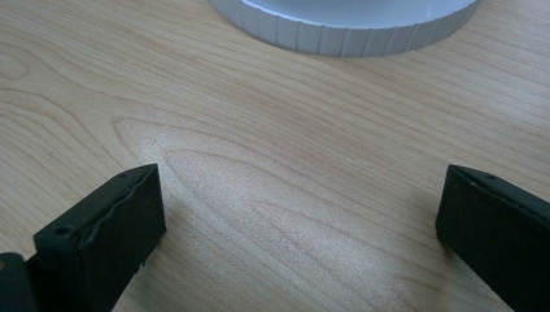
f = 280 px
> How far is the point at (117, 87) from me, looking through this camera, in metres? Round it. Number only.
0.12
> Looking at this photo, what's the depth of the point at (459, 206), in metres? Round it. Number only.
0.07
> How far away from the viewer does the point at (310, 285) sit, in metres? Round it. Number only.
0.09
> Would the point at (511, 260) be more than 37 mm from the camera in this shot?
Yes
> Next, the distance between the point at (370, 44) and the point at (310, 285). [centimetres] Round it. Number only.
10
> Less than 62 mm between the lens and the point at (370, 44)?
No
